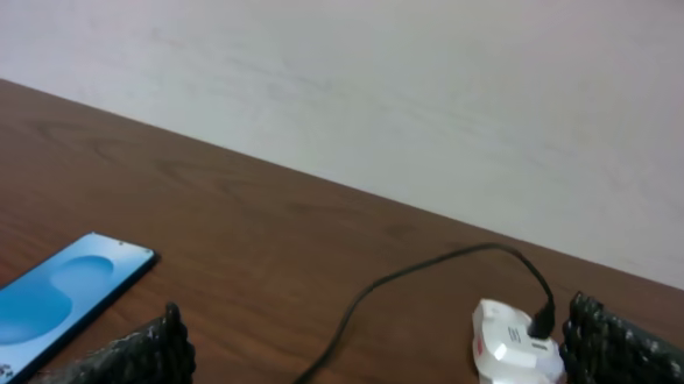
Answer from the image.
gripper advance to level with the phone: 18.3 centimeters.
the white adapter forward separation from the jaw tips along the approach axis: 16.6 centimeters.
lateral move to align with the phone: 25.9 centimeters to the left.
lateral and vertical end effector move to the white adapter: 12.4 centimeters to the right and 17.8 centimeters down.
